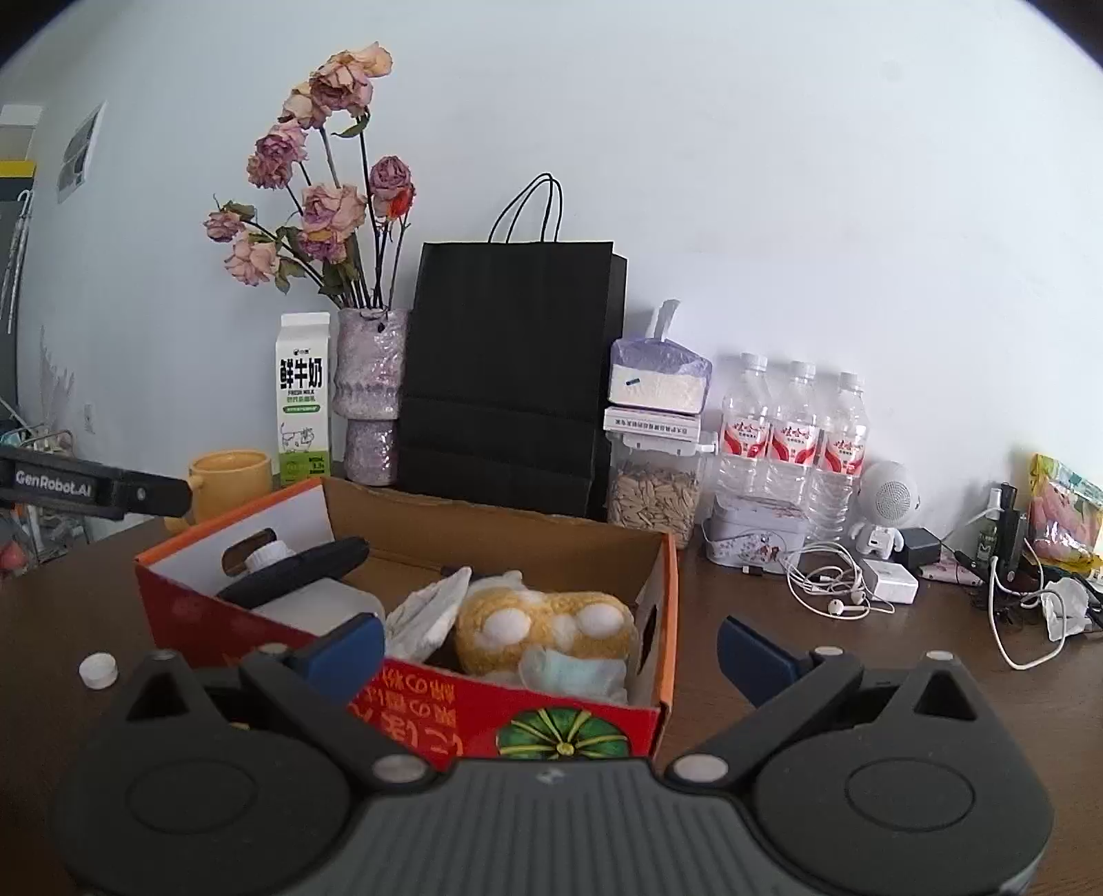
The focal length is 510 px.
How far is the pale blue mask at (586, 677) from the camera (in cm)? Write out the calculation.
Actual size ≈ 5.3 cm
Edges: (518, 668), (624, 682)
Size in the image = √((624 - 518)² + (682 - 668)²) = 107 px
Depth = focal length × actual size / size in the image = 510 × 5.3 / 107 = 25.3 cm
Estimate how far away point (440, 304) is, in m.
0.588
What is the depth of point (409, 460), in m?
0.649
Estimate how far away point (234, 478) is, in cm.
44.0
